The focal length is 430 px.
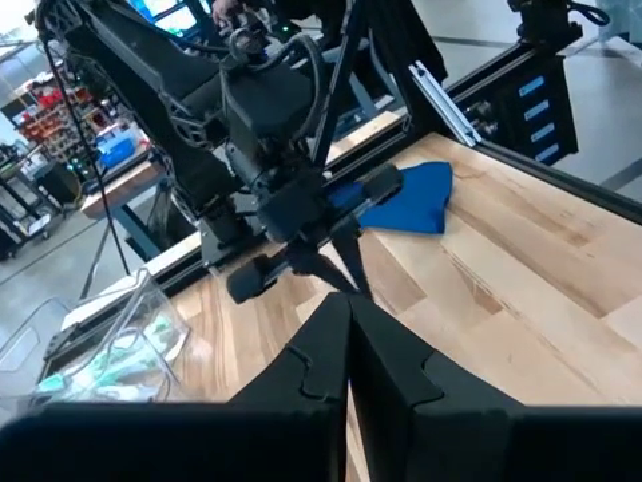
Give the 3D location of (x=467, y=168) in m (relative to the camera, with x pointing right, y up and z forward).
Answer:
(0.193, 0.096, 0.575)

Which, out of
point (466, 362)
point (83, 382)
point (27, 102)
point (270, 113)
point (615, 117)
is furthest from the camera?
point (27, 102)

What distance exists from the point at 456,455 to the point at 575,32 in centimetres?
82.6

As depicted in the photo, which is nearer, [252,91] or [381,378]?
[381,378]

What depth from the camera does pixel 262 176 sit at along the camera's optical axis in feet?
1.169

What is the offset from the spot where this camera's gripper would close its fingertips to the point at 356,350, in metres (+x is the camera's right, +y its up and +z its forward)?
(-0.001, -0.002, -0.021)

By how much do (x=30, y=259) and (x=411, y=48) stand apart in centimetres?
522.3

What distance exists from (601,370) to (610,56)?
256.4 centimetres

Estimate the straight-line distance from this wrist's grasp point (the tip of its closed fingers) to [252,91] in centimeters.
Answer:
27.3

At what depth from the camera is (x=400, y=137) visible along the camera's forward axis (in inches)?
27.45

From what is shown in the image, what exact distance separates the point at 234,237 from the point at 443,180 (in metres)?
0.330

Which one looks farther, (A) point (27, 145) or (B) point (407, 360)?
(A) point (27, 145)

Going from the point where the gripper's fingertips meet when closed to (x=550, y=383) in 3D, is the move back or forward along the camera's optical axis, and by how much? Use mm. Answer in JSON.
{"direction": "forward", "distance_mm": 206}

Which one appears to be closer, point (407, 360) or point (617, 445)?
point (617, 445)

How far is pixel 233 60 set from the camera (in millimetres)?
344

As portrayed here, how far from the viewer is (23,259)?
15.647 feet

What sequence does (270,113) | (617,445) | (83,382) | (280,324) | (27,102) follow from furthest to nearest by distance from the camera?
(27,102)
(83,382)
(280,324)
(270,113)
(617,445)

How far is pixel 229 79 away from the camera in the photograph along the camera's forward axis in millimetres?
340

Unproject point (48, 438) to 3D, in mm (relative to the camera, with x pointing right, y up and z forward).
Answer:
(-22, -16, 34)

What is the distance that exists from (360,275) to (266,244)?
12.78 inches

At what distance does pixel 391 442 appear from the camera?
0.233ft

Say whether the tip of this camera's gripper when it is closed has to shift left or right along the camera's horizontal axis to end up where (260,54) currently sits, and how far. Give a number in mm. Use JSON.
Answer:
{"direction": "left", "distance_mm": 57}

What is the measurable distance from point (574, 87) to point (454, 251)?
2222 millimetres

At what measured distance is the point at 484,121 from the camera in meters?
0.715

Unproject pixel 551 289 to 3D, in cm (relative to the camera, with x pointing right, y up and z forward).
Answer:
(19.8, -4.2, 37.4)

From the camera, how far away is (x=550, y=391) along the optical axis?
31.1 centimetres

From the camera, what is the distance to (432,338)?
15.66 inches
